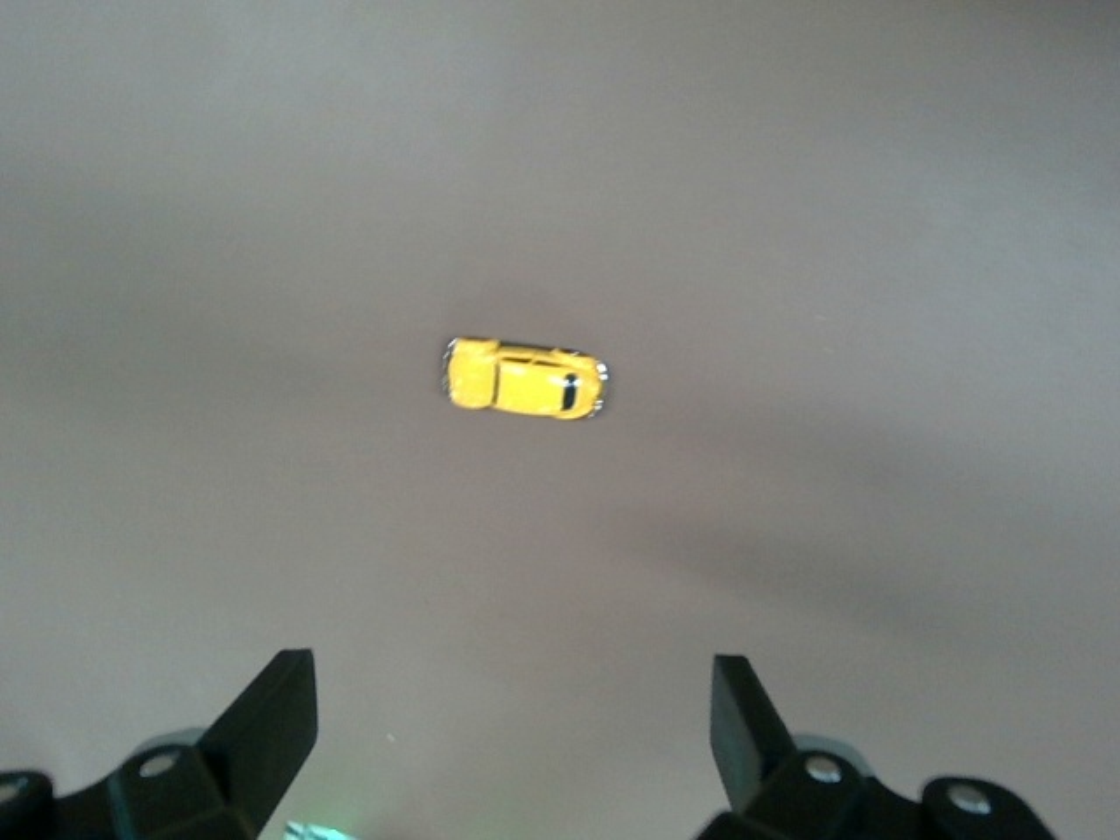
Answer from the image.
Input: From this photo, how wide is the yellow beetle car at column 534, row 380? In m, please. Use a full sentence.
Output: The yellow beetle car at column 534, row 380 is roughly 0.047 m across.
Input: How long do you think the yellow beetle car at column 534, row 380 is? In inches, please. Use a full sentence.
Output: The longest measurement of the yellow beetle car at column 534, row 380 is around 4.4 in.
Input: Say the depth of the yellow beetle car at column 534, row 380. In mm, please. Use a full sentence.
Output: The distance between the lens and the yellow beetle car at column 534, row 380 is 445 mm.
